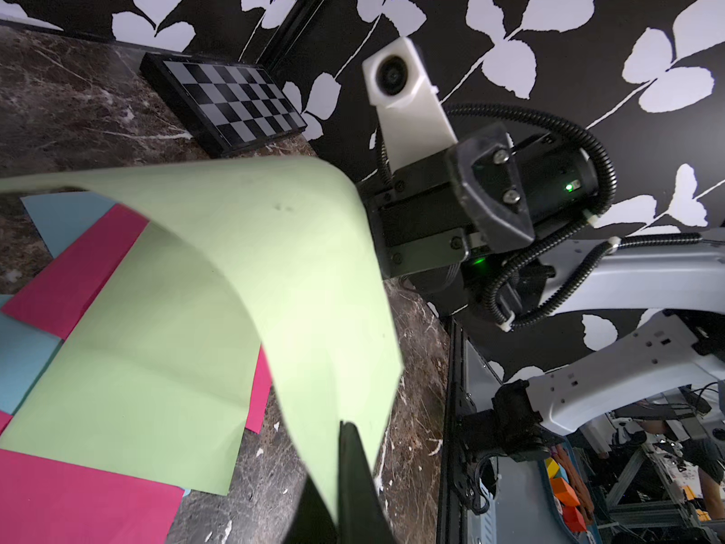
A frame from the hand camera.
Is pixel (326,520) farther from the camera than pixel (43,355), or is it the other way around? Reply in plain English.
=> The more distant is pixel (43,355).
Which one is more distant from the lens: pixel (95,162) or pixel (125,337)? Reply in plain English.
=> Pixel (95,162), I'd say.
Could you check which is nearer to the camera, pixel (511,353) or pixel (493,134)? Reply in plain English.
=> The nearer one is pixel (493,134).
